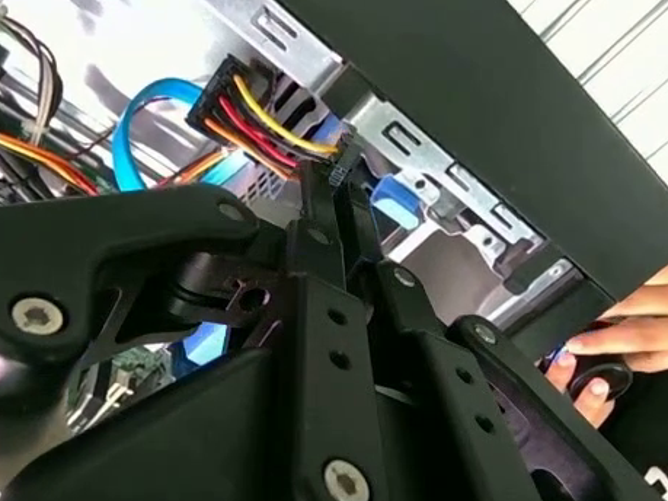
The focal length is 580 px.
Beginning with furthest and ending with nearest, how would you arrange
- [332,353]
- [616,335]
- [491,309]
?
[616,335] → [491,309] → [332,353]

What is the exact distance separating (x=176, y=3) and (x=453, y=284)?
0.637 ft

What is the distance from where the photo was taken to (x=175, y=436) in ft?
0.22

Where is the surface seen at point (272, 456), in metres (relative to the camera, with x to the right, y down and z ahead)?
(-0.007, 0.025, 0.070)

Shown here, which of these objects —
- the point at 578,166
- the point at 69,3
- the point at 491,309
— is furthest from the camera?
the point at 69,3

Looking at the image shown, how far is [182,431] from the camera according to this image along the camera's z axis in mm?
68

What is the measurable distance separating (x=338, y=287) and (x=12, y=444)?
0.06 m

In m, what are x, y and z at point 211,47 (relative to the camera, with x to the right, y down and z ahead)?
(-0.065, -0.108, 0.299)

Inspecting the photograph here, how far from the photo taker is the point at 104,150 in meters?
0.32

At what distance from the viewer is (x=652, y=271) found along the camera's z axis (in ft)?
0.66

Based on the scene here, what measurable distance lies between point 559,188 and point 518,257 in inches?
1.23

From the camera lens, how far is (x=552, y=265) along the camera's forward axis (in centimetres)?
19.9

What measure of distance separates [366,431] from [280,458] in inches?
0.48

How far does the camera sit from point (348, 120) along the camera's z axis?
15.7 cm

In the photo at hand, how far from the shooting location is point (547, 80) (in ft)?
0.51

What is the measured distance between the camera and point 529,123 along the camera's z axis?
16.2cm

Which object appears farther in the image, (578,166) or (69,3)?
(69,3)

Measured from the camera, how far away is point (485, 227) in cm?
19.8

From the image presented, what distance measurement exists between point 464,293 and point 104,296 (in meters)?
0.18

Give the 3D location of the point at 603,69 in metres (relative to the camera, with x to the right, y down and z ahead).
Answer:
(0.159, -0.108, 0.352)

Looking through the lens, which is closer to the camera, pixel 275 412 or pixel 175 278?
pixel 275 412

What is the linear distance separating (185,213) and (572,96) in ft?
0.37
